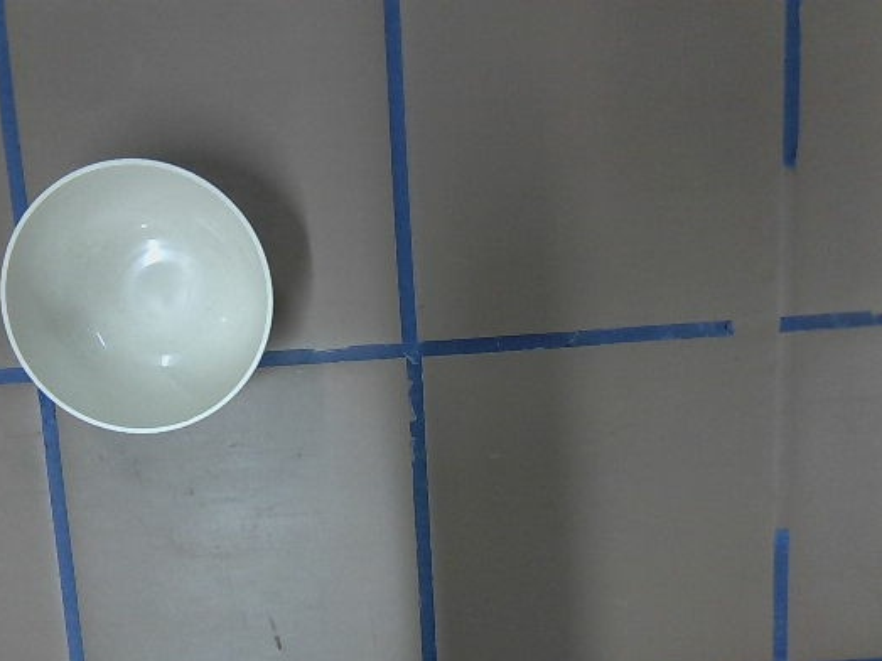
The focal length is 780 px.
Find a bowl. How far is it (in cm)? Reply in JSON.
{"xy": [139, 279], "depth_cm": 49.5}
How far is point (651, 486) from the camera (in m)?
0.516
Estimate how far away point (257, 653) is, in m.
0.534
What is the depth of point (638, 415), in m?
0.508
